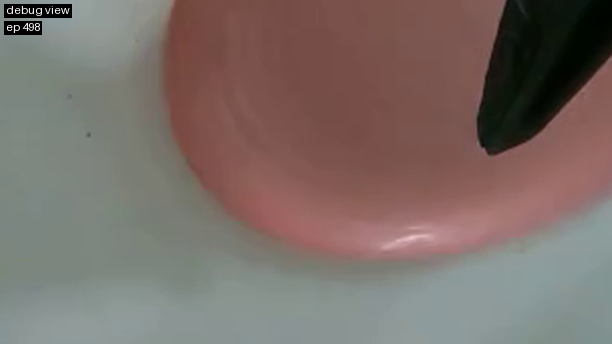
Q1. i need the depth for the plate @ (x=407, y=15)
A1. It's about 0.182 m away.

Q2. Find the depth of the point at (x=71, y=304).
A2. Maybe 0.226 m.

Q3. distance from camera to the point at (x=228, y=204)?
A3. Approximately 0.205 m.

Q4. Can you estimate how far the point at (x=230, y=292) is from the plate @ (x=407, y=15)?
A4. It's about 0.119 m.

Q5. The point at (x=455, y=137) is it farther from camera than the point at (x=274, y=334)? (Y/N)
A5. N.

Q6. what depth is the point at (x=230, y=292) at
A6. The depth is 0.241 m.

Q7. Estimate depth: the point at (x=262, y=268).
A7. About 0.236 m from the camera.

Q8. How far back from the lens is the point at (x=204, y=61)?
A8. Around 0.178 m.

